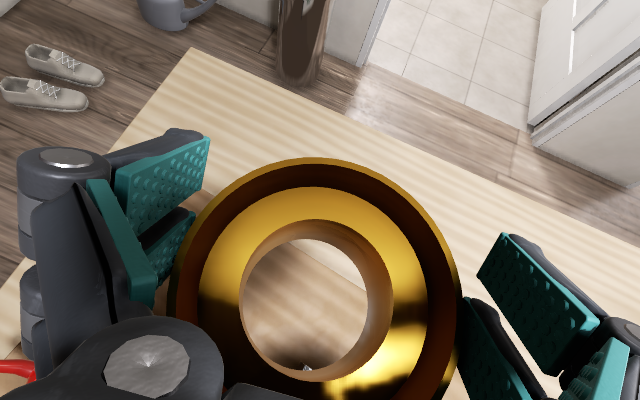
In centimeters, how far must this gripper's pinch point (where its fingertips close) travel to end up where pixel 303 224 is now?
2.9

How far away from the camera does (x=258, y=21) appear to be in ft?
5.201

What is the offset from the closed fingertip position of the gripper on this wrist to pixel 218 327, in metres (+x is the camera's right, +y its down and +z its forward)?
(-0.044, 0.030, -0.003)

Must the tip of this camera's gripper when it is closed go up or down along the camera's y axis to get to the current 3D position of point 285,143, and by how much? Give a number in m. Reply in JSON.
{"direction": "up", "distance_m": 0.104}

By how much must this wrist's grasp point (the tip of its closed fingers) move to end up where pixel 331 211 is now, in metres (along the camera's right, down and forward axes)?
(-0.001, -0.012, 0.021)

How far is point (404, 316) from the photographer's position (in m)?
0.138

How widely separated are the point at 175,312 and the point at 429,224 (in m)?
0.100

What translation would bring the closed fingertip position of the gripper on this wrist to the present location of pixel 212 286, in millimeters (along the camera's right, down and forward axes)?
(-48, 16, 2)

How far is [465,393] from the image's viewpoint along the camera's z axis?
0.422 metres

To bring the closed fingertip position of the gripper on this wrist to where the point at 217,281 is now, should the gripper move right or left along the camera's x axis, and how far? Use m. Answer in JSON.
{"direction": "left", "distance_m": 0.046}

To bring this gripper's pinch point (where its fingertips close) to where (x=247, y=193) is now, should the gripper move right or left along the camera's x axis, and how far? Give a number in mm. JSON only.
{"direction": "left", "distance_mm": 36}

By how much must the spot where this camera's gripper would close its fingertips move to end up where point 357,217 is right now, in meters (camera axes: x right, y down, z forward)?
(0.010, -0.010, 0.022)

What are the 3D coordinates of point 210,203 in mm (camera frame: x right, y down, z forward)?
(-41, 1, 126)

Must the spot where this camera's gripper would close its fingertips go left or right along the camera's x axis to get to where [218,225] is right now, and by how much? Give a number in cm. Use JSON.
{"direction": "left", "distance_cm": 4.6}

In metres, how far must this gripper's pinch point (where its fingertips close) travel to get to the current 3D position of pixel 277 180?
0.038

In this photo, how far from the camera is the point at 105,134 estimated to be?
126.7 cm

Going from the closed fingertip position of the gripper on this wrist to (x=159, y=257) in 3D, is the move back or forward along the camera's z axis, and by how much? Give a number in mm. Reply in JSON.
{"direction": "back", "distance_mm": 21}

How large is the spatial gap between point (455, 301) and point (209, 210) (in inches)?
3.91

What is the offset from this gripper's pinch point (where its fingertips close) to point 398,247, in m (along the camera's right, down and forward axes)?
(0.028, 0.003, 0.020)

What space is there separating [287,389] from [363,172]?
88mm
